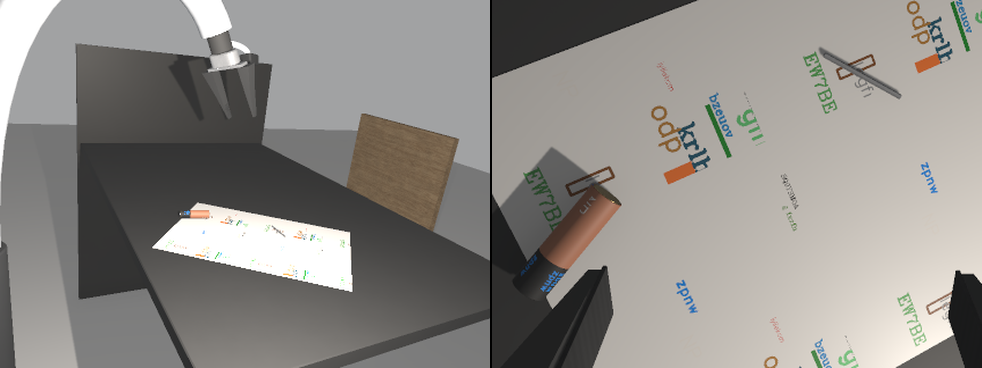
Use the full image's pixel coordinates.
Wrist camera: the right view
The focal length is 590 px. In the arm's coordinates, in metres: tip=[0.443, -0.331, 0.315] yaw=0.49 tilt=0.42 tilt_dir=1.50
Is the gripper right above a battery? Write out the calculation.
Battery: pixel (566, 243)
Where the gripper would land: (688, 144)
Error right in the picture ~ -0.069 m
Error up in the picture ~ -0.054 m
Picture right, in the arm's axes = (cos(yaw), sin(yaw)) = (cos(0.49), sin(0.49)) = (0.882, 0.471)
Picture up, in the arm's axes = (-sin(yaw), cos(yaw)) = (-0.471, 0.882)
Move = error right * picture right + error up * picture up = -0.069 * (0.882, 0.471) + (-0.054) * (-0.471, 0.882) = (-0.035, -0.080) m
Goal = tip + move = (0.443, -0.331) + (-0.035, -0.080) = (0.408, -0.411) m
Distance to move = sqrt((-0.035)**2 + (-0.080)**2) = 0.087 m
Lined up (within 0.02 m)? 0.087 >= 0.02, so no
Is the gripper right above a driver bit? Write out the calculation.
Driver bit: pixel (862, 76)
Where the gripper would land: (688, 144)
Error right in the picture ~ 0.113 m
Error up in the picture ~ 0.046 m
Picture right, in the arm's axes = (cos(yaw), sin(yaw)) = (cos(0.49), sin(0.49)) = (0.882, 0.471)
Picture up, in the arm's axes = (-sin(yaw), cos(yaw)) = (-0.471, 0.882)
Move = error right * picture right + error up * picture up = 0.113 * (0.882, 0.471) + 0.046 * (-0.471, 0.882) = (0.078, 0.094) m
Goal = tip + move = (0.443, -0.331) + (0.078, 0.094) = (0.521, -0.237) m
Distance to move = sqrt(0.078**2 + 0.094**2) = 0.122 m
Lined up (within 0.02 m)? 0.122 >= 0.02, so no
